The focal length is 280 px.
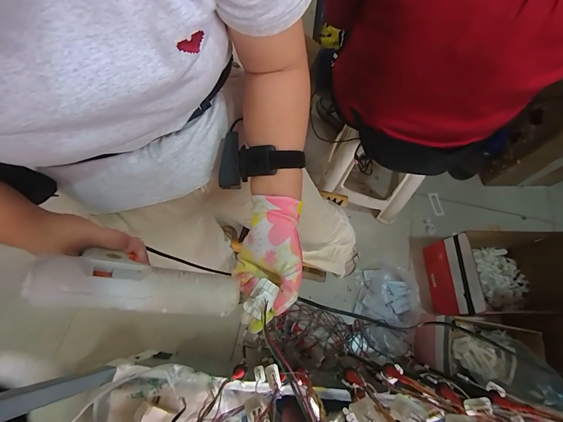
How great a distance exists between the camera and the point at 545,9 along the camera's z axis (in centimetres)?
35.0

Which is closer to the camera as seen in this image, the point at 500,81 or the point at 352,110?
the point at 500,81

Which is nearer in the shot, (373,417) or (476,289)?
(373,417)

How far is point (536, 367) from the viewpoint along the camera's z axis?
78.9 centimetres

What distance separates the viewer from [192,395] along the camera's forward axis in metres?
0.647

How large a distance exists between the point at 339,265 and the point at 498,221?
852mm

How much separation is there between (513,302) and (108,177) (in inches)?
53.56

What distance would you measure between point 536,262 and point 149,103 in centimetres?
137.7

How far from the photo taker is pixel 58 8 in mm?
167

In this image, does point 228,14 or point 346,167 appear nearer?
point 228,14

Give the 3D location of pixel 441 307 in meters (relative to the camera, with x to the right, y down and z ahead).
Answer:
(0.594, 0.358, 1.038)

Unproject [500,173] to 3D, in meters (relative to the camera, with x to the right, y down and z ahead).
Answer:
(1.017, -0.173, 1.300)

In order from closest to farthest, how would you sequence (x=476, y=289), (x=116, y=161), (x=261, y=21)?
(x=261, y=21) → (x=116, y=161) → (x=476, y=289)

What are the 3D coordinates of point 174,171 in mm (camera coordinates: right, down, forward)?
(-135, -49, 353)

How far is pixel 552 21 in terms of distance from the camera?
0.356 meters

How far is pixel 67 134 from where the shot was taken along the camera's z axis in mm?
233

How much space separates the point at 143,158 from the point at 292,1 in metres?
0.231

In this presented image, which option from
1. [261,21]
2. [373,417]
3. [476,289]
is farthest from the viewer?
[476,289]

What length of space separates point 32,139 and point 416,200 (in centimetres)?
133.0

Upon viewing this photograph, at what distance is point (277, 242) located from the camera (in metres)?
0.338

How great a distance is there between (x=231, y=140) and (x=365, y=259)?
921 mm

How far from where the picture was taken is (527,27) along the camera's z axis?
364 millimetres

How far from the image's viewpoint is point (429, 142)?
623 mm
